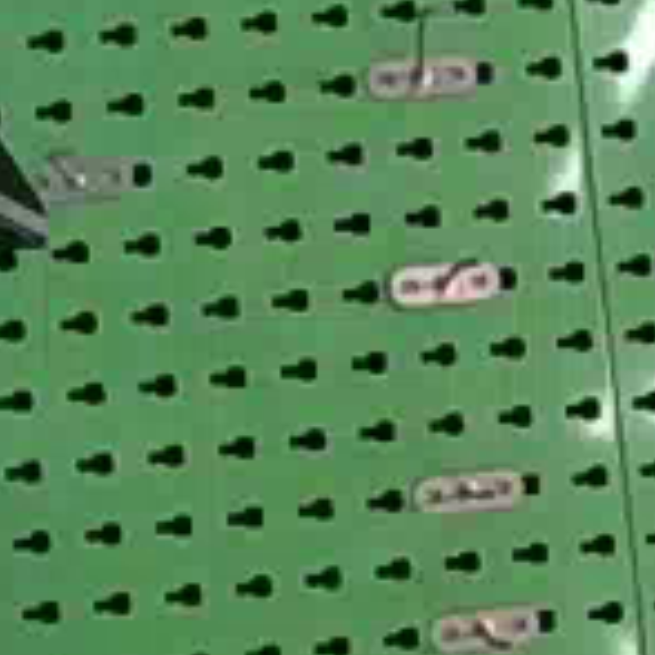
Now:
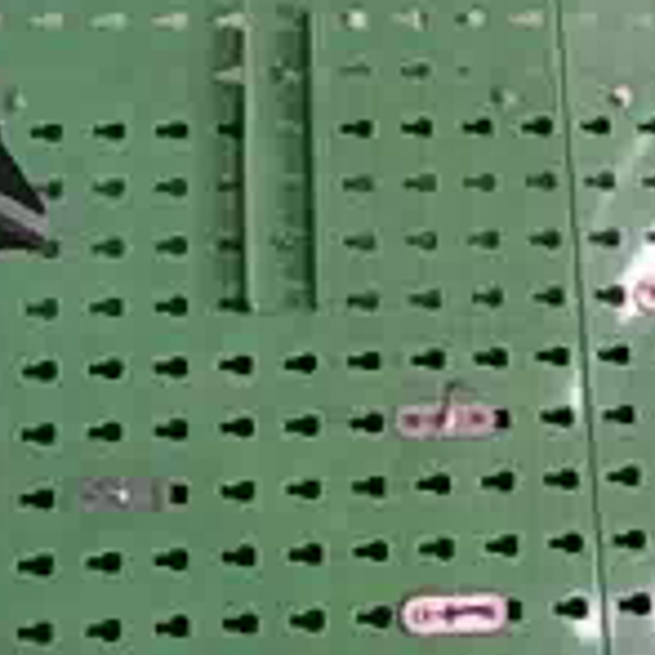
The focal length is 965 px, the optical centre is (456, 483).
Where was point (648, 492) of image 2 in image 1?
[644, 145]
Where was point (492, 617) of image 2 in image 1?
[485, 286]
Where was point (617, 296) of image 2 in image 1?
out of view
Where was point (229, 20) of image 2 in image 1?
out of view
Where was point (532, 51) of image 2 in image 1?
out of view
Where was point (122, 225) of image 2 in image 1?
out of view
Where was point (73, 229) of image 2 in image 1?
out of view
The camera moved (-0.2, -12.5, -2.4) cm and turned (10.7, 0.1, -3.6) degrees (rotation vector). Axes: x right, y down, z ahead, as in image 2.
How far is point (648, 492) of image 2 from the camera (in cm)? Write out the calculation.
Match in image 1: (644, 145)
Lens distortion: small
Without the rotation = (644, 145) rotated by (-10.7, -0.1, 3.6) degrees = (648, 349)
Shift in y = 349 - 492 = -143 px
Pixels from centre = 349 - 483 = -134 px
Depth = (focal length * move down - pixels from centre * move ahead) / shift = (965 * (-12.5) - (-134) * (-2.4)) / (-143) = (-12062.5 - 321.6) / (-143) = -12384.1 / (-143) = 86.6 cm
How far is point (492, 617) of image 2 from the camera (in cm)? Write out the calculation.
Match in image 1: (485, 286)
Lens distortion: small
Without the rotation = (485, 286) rotated by (-10.7, -0.1, 3.6) degrees = (489, 471)
Shift in y = 471 - 617 = -146 px
Pixels from centre = 471 - 483 = -12 px
Depth = (focal length * move down - pixels from centre * move ahead) / shift = (965 * (-12.5) - (-12) * (-2.4)) / (-146) = (-12062.5 - 28.8) / (-146) = -12091.3 / (-146) = 82.8 cm
